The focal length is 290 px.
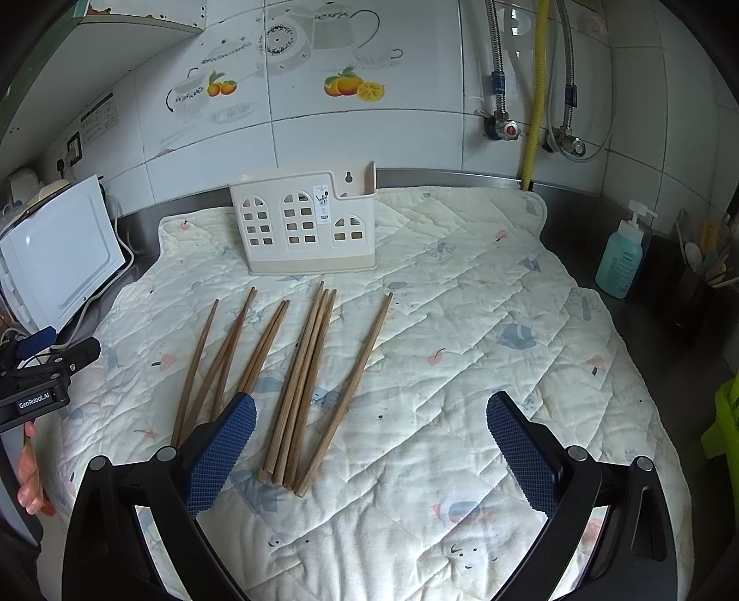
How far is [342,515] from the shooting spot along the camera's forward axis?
0.154 metres

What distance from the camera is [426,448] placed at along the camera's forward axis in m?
0.190

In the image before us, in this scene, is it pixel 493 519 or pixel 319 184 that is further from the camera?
pixel 319 184

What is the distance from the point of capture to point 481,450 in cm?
18.4

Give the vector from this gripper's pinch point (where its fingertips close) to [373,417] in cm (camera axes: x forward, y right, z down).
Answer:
(8.5, 0.3, 4.4)

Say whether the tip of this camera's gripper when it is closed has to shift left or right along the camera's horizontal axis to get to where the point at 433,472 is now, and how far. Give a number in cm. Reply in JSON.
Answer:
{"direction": "right", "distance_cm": 4.4}

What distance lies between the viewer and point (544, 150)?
0.383 metres

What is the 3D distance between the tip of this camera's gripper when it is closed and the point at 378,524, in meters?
0.101

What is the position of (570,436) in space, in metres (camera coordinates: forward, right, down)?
(0.176, 0.168, 0.101)

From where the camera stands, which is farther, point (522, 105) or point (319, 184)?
point (522, 105)

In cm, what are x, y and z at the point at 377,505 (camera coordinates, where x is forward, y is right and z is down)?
(15.9, 0.6, 12.7)

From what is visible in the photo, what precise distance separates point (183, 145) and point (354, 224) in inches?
16.70

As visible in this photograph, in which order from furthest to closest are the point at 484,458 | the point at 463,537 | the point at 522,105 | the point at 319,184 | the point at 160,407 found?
1. the point at 522,105
2. the point at 319,184
3. the point at 160,407
4. the point at 484,458
5. the point at 463,537

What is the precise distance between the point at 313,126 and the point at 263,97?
11.2 cm

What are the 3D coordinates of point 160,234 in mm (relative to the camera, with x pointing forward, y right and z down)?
(491, -464, -179)

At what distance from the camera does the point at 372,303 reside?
33.0 centimetres

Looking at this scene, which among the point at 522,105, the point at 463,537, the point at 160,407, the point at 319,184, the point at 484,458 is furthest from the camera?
the point at 522,105

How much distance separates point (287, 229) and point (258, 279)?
8.9 centimetres

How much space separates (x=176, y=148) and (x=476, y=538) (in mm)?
726

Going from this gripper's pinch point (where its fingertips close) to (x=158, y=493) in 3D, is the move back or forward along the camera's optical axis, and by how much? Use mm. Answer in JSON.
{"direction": "back", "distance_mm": 85}

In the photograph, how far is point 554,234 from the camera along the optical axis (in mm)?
461

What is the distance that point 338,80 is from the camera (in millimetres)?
348

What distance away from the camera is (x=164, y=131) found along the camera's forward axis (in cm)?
38.0

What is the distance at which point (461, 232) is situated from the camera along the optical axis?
18.23 inches

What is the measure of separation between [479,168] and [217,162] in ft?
1.616

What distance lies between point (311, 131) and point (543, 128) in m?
0.413

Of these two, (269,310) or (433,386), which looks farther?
(269,310)
